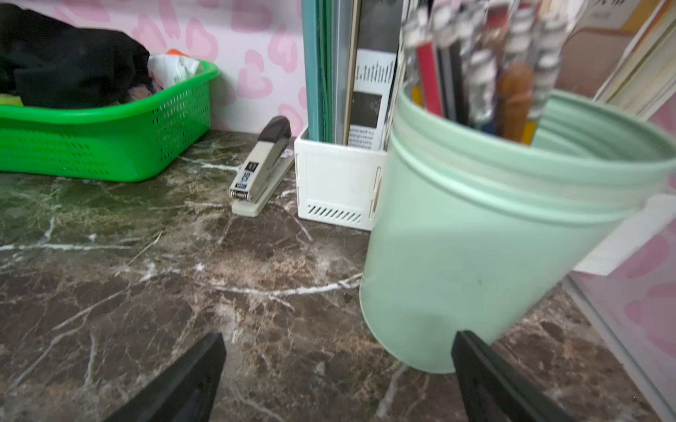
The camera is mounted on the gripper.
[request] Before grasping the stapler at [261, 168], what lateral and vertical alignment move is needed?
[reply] left 9.0 centimetres / up 0.5 centimetres
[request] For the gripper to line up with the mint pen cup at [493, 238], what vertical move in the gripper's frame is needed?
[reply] up 3.7 centimetres
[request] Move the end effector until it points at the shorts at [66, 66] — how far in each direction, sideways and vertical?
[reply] left 28.0 centimetres / up 10.4 centimetres
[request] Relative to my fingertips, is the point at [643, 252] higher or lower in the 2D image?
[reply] higher
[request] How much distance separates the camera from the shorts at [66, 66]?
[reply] 24.3 centimetres
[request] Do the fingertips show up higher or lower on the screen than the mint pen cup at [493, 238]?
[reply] lower
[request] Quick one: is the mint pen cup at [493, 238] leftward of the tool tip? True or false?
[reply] false
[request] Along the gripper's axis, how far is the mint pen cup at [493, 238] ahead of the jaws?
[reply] 1.8 centimetres
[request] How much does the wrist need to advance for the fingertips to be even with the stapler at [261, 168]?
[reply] 20.8 centimetres
